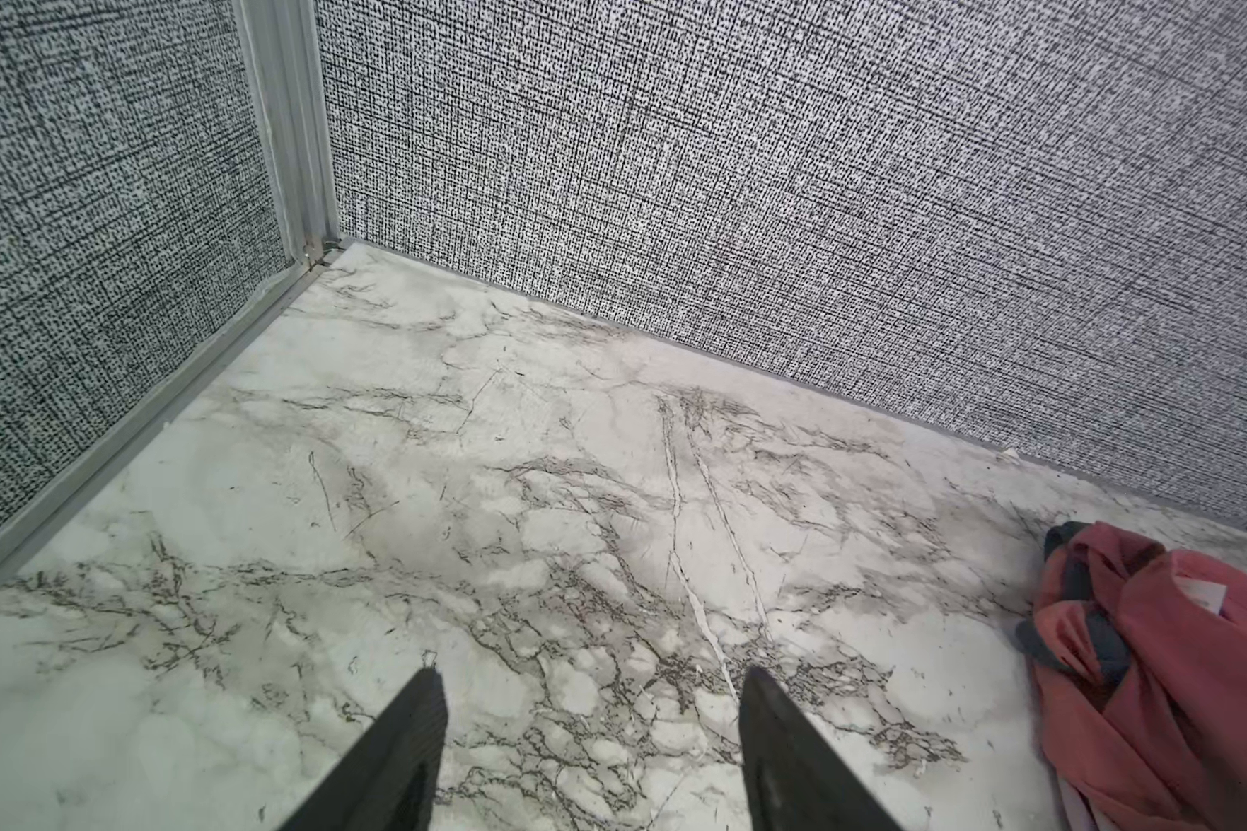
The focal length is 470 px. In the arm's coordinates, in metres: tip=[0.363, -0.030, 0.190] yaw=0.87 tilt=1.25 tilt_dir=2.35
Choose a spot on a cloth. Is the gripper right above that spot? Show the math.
Cloth: pixel (1141, 663)
Where the gripper would land: (482, 823)
Error right in the image ≈ 0.403 m
Error up in the image ≈ 0.073 m
Image right, in the arm's axes = (cos(yaw), sin(yaw)) = (cos(0.87), sin(0.87)) = (0.645, 0.764)
Image up, in the arm's axes = (-sin(yaw), cos(yaw)) = (-0.764, 0.645)
Move = error right × image right + error up × image up = 0.403 × (0.645, 0.764) + 0.073 × (-0.764, 0.645) = (0.204, 0.355) m
Target = tip + move = (0.363, -0.030) + (0.204, 0.355) = (0.567, 0.325) m
Distance to move = √(0.204² + 0.355²) = 0.409 m
Lined up (within 0.02 m)? 0.409 ≥ 0.02, so no
